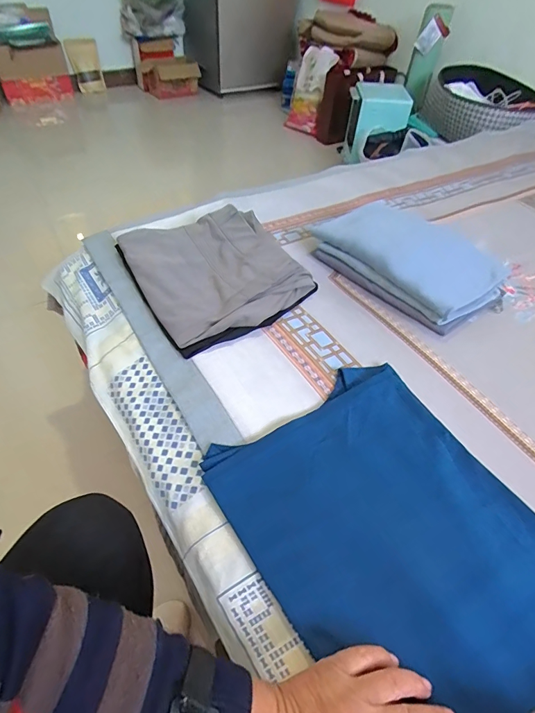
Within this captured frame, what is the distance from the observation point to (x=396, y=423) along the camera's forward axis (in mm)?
481

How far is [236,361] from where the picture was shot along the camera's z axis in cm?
54.1

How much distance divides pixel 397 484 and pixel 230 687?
9.71 inches

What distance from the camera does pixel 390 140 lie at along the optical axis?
5.692ft

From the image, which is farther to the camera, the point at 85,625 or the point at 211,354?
the point at 211,354

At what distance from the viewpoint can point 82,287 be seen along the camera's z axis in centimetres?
67.1

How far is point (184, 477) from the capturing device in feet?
1.51

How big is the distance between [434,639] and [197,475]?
0.874ft

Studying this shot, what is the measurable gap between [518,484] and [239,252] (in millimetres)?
485

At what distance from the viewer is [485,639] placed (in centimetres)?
34.1

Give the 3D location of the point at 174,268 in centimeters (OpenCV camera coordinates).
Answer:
(-14.4, -13.6, 62.1)

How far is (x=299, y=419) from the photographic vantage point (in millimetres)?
474

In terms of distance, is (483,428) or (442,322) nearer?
(483,428)

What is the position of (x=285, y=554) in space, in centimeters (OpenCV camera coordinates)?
(1.7, 19.8, 40.3)

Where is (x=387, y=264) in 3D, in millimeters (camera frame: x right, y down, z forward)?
(183, -141, 637)

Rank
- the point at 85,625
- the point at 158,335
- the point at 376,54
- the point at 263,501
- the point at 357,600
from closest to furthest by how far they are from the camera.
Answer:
the point at 85,625 → the point at 357,600 → the point at 263,501 → the point at 158,335 → the point at 376,54

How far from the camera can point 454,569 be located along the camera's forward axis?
378mm

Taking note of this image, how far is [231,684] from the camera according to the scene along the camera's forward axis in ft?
0.94

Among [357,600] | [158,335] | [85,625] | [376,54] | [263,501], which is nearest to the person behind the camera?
[85,625]

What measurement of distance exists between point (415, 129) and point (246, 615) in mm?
1906

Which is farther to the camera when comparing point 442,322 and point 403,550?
point 442,322

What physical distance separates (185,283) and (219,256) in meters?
0.08

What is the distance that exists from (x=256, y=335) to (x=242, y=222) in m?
0.22
